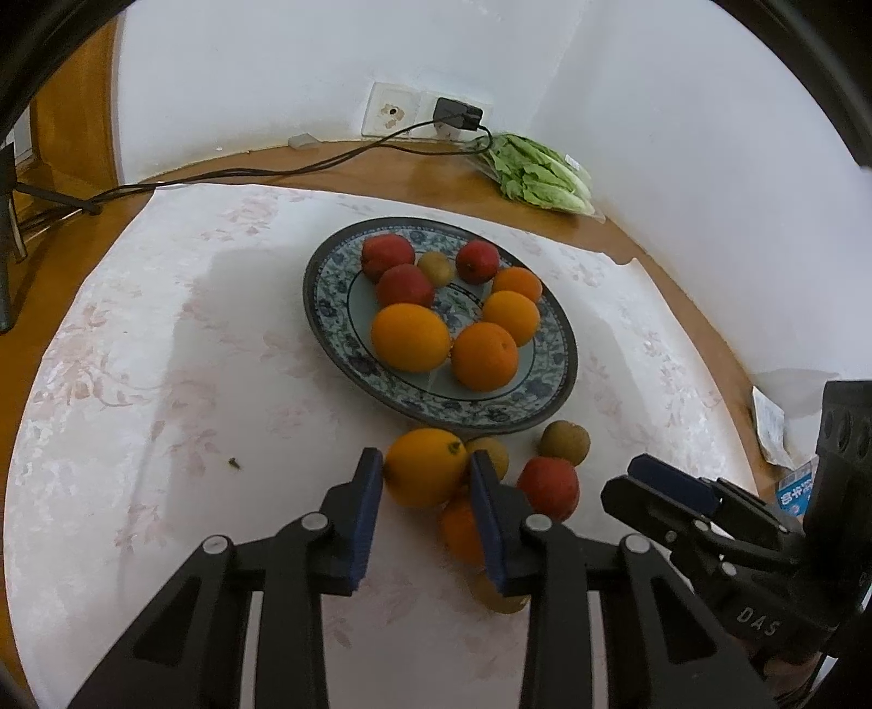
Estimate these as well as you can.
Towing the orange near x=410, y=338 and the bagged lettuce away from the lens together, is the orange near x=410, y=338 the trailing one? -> yes
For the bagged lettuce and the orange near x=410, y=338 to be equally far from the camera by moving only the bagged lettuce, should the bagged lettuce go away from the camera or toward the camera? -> toward the camera
